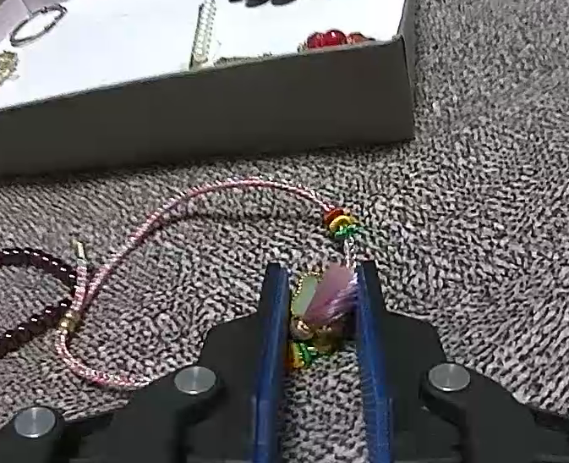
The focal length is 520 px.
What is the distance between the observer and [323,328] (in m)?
0.110

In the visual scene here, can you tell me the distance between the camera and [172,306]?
0.137 m

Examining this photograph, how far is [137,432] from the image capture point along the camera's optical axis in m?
0.073

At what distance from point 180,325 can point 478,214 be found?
0.081 metres

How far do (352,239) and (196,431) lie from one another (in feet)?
0.236

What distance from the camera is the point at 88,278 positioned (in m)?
0.154

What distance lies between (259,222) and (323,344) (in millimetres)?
48

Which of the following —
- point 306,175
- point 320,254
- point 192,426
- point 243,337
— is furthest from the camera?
point 306,175

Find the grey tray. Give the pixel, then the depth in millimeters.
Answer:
(153, 117), 161 millimeters

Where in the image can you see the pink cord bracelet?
(187, 244)

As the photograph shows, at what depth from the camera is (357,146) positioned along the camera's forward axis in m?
0.157

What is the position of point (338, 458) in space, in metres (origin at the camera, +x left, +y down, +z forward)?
(-0.010, 0.045, 0.096)

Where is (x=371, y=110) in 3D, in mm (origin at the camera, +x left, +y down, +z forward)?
(-25, -35, 146)

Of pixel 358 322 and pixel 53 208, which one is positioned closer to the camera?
pixel 358 322

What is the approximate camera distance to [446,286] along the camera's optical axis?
4.57 inches

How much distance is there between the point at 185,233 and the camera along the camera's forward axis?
15.4 cm

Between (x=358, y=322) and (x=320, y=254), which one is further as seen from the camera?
(x=320, y=254)

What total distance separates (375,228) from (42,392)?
0.101m

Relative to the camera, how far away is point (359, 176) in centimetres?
14.9
